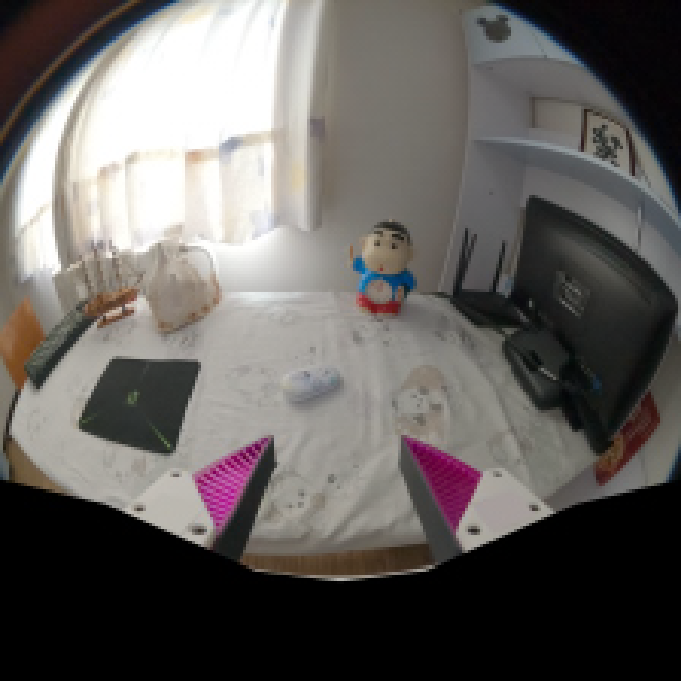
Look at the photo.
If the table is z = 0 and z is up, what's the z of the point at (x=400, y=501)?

0mm

